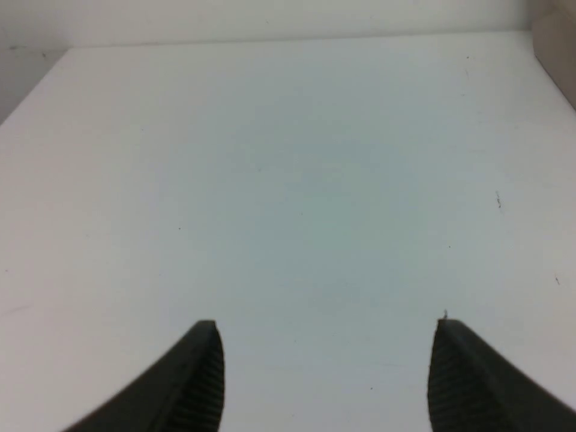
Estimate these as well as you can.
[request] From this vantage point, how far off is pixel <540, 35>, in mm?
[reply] Around 467 millimetres.
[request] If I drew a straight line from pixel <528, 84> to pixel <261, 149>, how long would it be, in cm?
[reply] It's about 23.7 centimetres.
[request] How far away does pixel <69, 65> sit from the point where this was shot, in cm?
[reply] It's 54.0 centimetres away.
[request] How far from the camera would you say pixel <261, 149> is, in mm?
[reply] It's roughly 408 millimetres from the lens.
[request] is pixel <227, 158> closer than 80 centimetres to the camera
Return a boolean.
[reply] True
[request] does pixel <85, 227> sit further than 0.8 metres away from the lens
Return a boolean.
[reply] False
